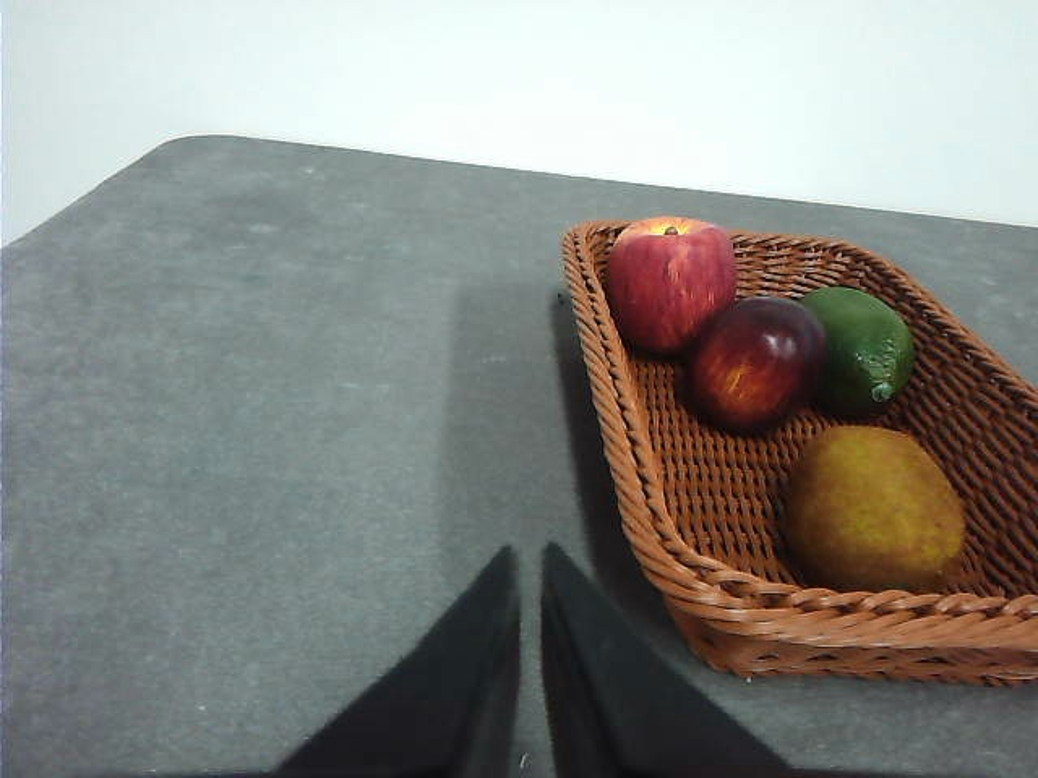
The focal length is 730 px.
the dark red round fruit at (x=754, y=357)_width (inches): 2.2
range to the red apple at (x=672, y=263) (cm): 37.1
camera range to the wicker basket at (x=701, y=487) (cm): 31.9
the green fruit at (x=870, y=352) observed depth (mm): 352
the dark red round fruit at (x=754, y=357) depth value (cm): 32.6
